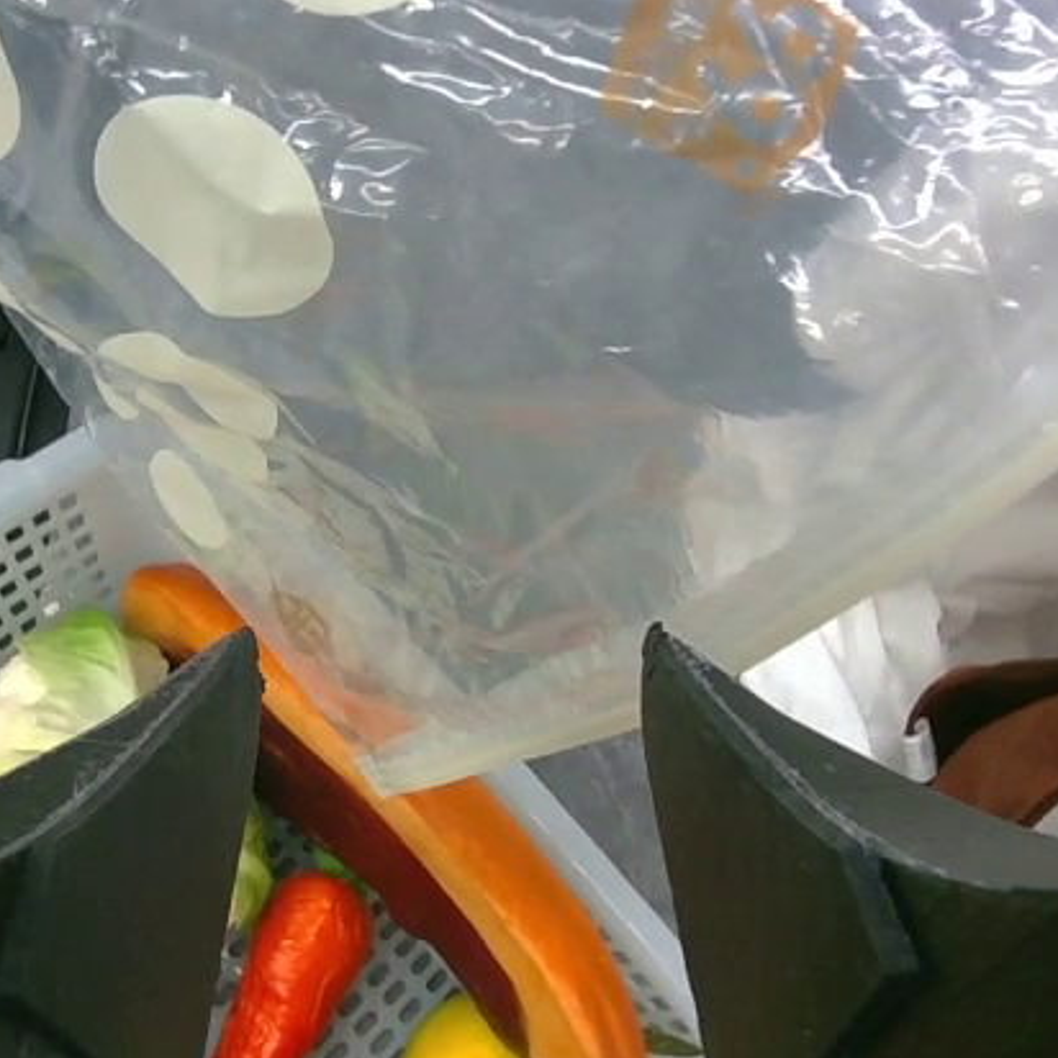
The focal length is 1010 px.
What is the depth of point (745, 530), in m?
0.135
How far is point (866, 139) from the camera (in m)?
0.104
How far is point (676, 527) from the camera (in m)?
0.141
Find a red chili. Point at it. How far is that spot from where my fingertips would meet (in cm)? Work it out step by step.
Where the fingertips would meet: pixel (449, 671), depth ≈ 14.9 cm
Red chili: pixel (309, 941), depth ≈ 36.4 cm
Ahead = object depth - fingertip depth = 36.4 - 14.9 = 21.5 cm
Right of the fingertips ≈ -5.4 cm
Down from the fingertips ≈ 12.9 cm
Straight-line distance = √(ahead² + right² + down²) = √(21.5² + (-5.4)² + 12.9²) = 25.6 cm
